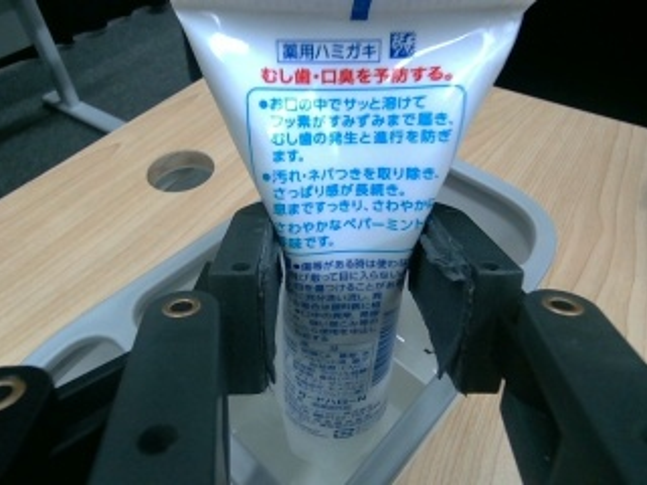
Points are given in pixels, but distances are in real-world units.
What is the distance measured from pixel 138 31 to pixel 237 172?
2.00 m

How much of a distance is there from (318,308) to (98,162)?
293mm

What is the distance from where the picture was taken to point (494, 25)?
0.08 metres

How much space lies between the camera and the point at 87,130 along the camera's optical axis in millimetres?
1402

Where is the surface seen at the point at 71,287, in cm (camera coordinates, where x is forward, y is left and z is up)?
(24.9, 14.6, -2.6)

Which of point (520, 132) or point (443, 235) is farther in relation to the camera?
point (520, 132)

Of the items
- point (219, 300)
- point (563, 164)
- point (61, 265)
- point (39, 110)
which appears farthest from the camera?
point (39, 110)

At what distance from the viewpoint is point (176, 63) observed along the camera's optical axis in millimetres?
1727

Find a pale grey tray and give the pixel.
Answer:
[502, 215]

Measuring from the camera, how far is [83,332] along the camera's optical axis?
0.19 metres

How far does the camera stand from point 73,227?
0.28 meters

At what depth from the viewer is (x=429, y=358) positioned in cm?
21.9

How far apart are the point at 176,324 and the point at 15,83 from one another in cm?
199.5

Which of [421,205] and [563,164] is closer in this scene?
[421,205]

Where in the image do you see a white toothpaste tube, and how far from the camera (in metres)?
(346, 170), 0.086 metres

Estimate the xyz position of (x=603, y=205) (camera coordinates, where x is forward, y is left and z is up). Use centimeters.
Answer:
(30.5, -19.3, 2.6)

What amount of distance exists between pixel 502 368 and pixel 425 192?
0.04 m

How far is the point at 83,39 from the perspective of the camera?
187.3 cm

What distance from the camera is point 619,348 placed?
0.210 ft
